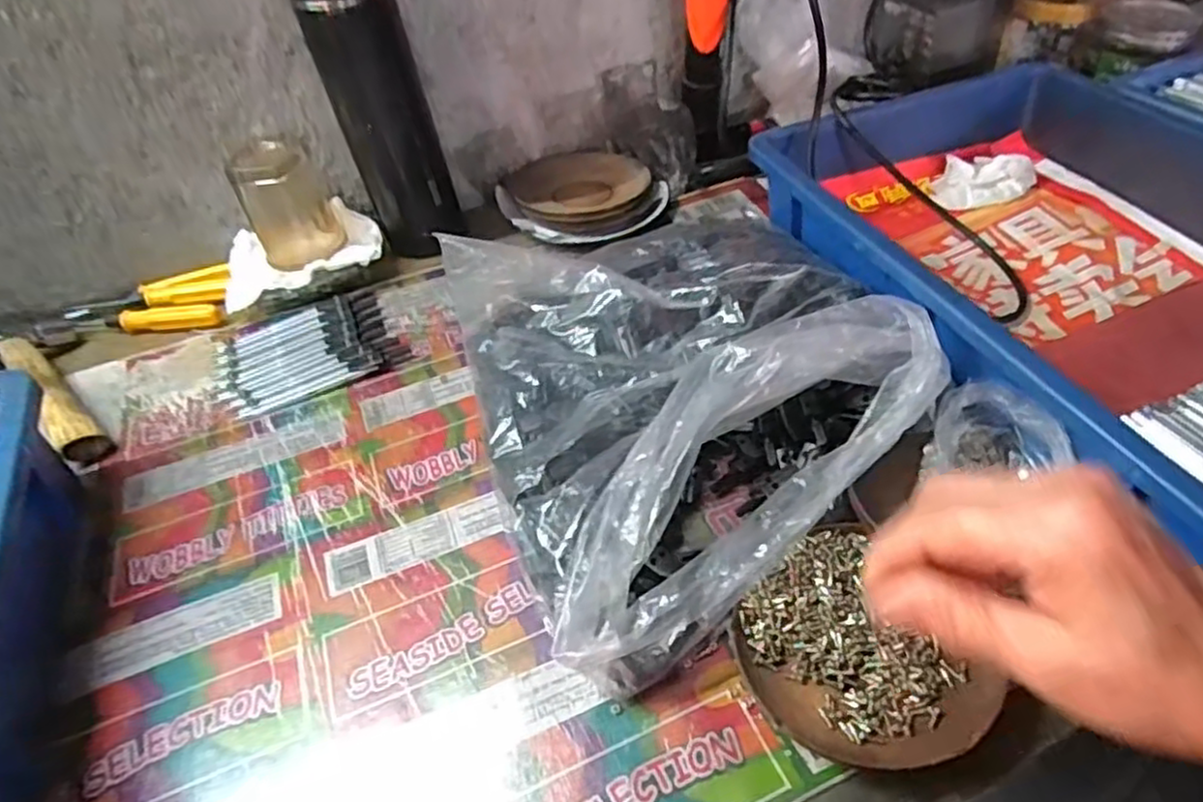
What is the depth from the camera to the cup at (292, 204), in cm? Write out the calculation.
Opposite edges: (254, 139), (312, 263)
Physical span across the view ≈ 10.4 cm
Apparent span = √((312 - 254)² + (263 - 139)²) = 137 px
Focal length ≈ 720 px
Depth = focal length · physical span / apparent span = 720 · 10.4 / 137 = 54.7 cm
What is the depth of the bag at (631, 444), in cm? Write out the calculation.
Opposite edges: (472, 383), (949, 383)
Physical span across the view ≈ 27.8 cm
Apparent span = 949 - 472 = 477 px
Depth = focal length · physical span / apparent span = 720 · 27.8 / 477 = 42.0 cm
